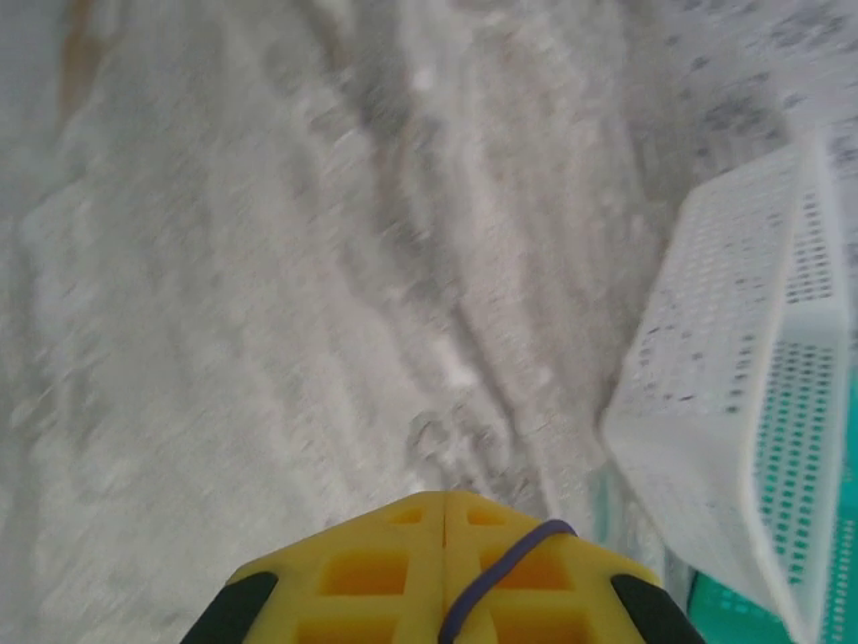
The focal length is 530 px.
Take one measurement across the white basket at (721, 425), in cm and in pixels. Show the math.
Real size ≈ 33.2 cm
Opposite edges: (715, 577), (739, 167)
Size in the image = √((739 − 715)² + (577 − 167)²) = 411 px
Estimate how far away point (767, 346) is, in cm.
29.2
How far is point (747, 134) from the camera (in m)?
0.502
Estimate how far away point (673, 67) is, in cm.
47.8
